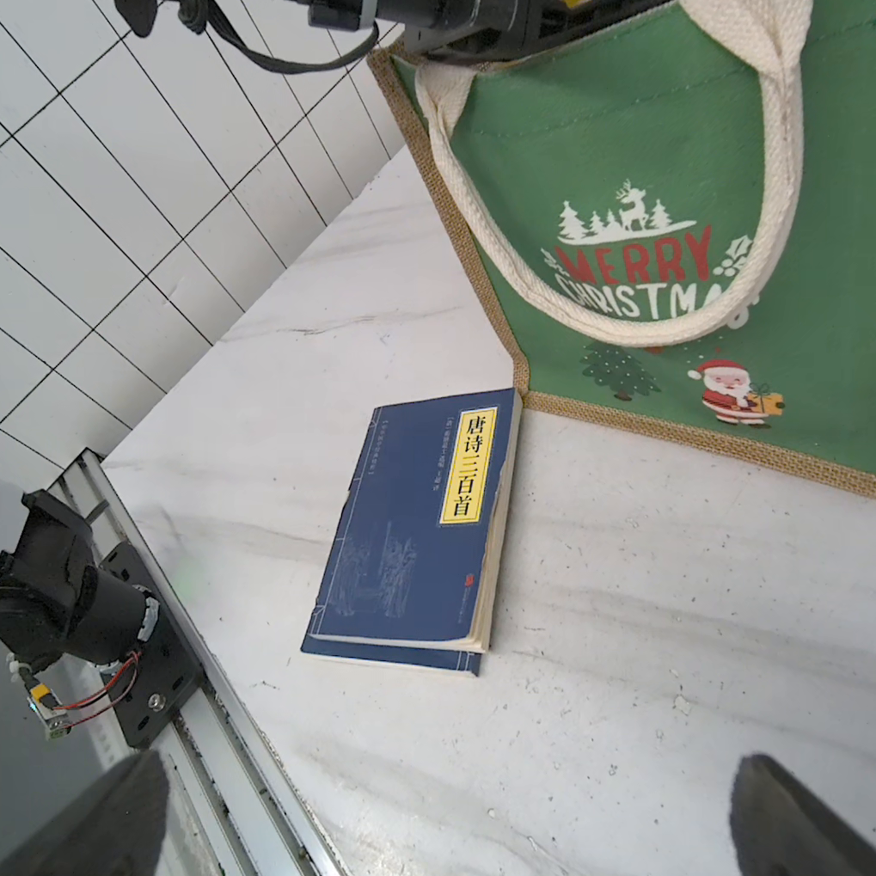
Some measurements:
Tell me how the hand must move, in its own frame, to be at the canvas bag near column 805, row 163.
133mm right, 83mm up, 179mm forward.
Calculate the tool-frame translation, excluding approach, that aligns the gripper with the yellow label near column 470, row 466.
14mm right, 103mm down.
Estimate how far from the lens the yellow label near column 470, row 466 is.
Approx. 413mm.
